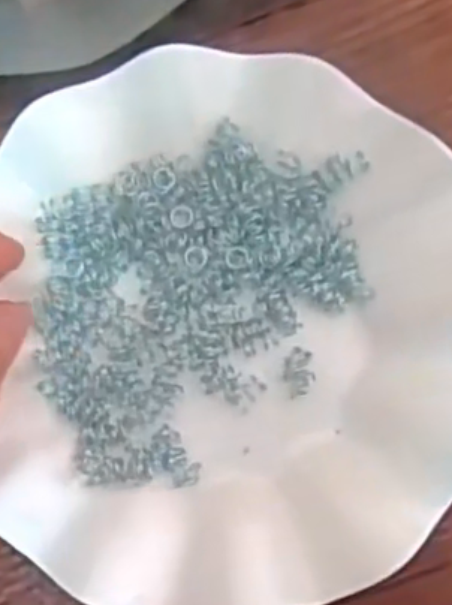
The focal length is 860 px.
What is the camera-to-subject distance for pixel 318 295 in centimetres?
29.5

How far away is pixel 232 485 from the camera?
0.940 feet

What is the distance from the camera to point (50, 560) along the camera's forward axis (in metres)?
0.269

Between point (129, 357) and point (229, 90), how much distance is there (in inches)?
3.80

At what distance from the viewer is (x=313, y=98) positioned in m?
0.293

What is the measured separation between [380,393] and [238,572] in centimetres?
7.5

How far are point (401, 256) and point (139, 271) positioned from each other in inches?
3.48

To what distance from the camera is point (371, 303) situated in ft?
0.957

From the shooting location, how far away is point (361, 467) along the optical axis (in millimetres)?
283

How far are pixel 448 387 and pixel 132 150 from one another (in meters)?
0.132

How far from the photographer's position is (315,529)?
27.8cm

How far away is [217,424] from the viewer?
29.2 cm

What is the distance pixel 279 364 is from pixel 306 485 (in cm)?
4.1

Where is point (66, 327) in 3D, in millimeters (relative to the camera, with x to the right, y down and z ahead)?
(-55, 9, 295)

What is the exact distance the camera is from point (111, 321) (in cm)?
29.6

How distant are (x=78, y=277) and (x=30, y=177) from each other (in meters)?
0.038

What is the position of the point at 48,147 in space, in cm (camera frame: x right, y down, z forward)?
(-6.1, -5.3, 29.2)

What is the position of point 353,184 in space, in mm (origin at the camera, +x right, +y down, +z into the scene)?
(43, -39, 294)
